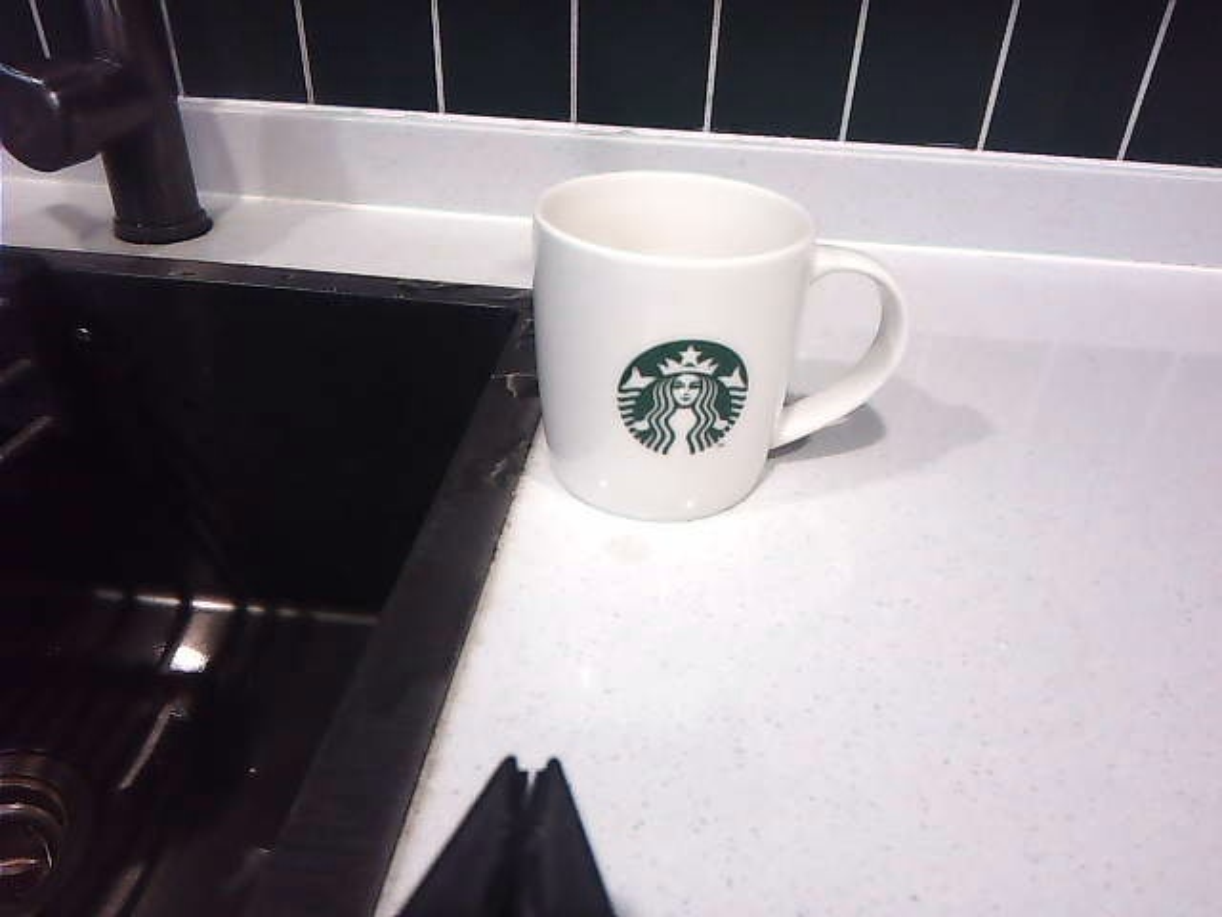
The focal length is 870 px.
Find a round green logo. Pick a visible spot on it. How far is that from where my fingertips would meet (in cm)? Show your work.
Where the fingertips would meet: at (540, 794), depth ≈ 9.6 cm
Round green logo: at (684, 386), depth ≈ 25.4 cm
Ahead = object depth - fingertip depth = 25.4 - 9.6 = 15.8 cm
Right of the fingertips ≈ 2.7 cm
Down from the fingertips ≈ -5.7 cm
Distance = √(ahead² + right² + down²) = √(15.8² + 2.7² + (-5.7)²) = 17.0 cm
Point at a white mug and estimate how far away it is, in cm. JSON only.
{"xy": [673, 276], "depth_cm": 23.4}
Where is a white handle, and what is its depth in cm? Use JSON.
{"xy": [863, 381], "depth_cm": 30.3}
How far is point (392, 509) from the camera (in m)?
0.475
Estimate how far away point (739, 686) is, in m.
0.229
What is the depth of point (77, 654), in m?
0.483
